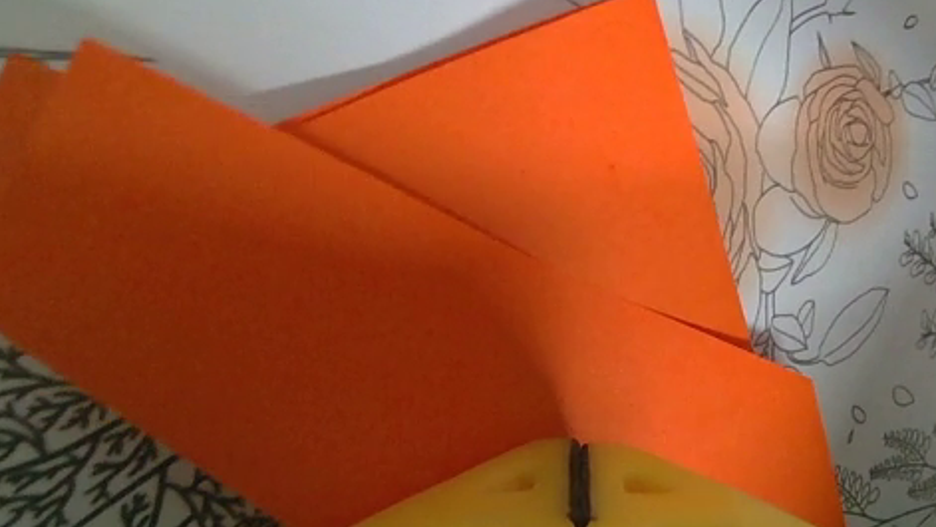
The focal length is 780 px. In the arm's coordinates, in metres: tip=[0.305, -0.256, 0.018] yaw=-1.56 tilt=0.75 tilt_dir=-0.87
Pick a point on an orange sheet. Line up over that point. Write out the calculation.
Orange sheet: at (332, 345)
Where the gripper would land: (560, 472)
Error right in the image ~ -0.031 m
Error up in the image ~ 0.020 m
Image right, in the arm's axes = (cos(yaw), sin(yaw)) = (cos(-1.56), sin(-1.56)) = (0.011, -1.000)
Image up, in the arm's axes = (-sin(yaw), cos(yaw)) = (1.000, 0.011)
Move = error right * image right + error up * image up = -0.031 * (0.011, -1.000) + 0.020 * (1.000, 0.011) = (0.020, 0.031) m
Goal = tip + move = (0.305, -0.256) + (0.020, 0.031) = (0.325, -0.225) m
Length of the move = sqrt(0.020**2 + 0.031**2) = 0.037 m
Lined up to begin with (within 0.02 m)? 0.037 >= 0.02, so no
